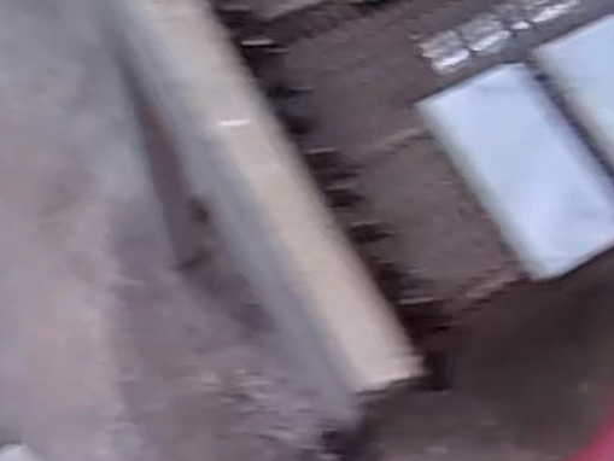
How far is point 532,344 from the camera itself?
1.366 metres

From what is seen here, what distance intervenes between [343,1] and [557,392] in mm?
869

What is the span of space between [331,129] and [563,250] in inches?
7.47

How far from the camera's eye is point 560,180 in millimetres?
627

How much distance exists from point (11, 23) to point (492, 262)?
52.74 inches

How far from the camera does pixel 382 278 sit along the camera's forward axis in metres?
0.583

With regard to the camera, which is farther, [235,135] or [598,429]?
[598,429]

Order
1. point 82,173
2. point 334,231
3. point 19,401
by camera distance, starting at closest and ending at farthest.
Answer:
point 334,231, point 19,401, point 82,173

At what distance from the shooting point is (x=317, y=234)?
23.08 inches

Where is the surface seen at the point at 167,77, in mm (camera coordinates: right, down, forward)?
(-99, -108, 632)

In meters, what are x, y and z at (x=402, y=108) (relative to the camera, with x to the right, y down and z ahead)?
(0.072, -0.092, 0.655)

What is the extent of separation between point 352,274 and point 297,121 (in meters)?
0.132

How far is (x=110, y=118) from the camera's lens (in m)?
1.517

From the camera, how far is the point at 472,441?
4.250 ft

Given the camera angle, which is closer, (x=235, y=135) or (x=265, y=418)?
(x=235, y=135)

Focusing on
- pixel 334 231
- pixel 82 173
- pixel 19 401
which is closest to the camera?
pixel 334 231

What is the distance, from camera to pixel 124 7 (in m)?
0.653

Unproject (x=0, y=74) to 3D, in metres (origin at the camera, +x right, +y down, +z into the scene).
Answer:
(-0.550, -0.279, 1.614)

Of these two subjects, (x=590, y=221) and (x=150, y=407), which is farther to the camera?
(x=150, y=407)

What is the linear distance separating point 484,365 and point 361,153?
79.1 cm

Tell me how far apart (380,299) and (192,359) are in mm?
833

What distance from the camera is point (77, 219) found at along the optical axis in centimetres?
146.6

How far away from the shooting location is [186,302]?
1.397 metres
